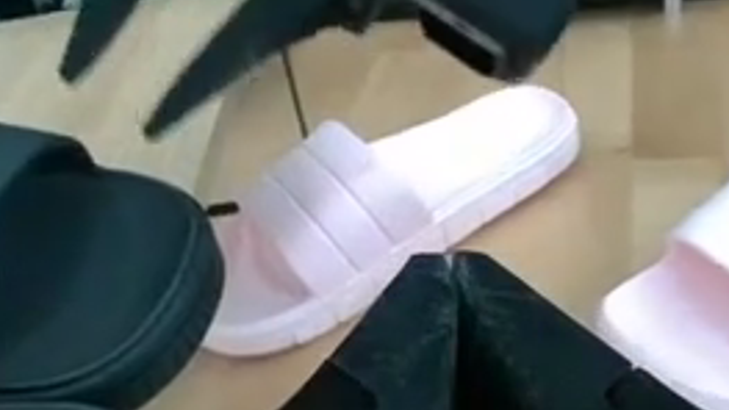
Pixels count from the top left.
- the strap seen at (334,211) grip opening (millimetres): 68
